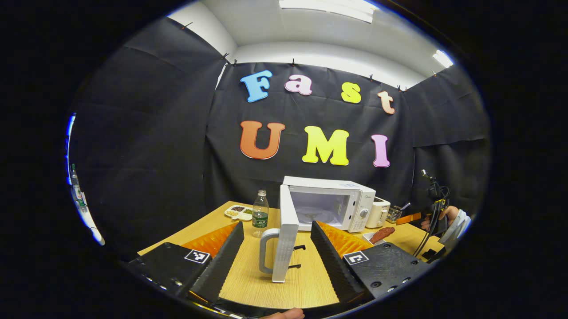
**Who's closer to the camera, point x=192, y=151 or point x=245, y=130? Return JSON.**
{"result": "point x=192, y=151"}

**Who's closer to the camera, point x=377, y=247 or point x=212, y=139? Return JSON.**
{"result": "point x=377, y=247"}

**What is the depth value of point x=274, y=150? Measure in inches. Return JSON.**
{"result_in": 37}

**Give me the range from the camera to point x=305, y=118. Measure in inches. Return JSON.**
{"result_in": 38}

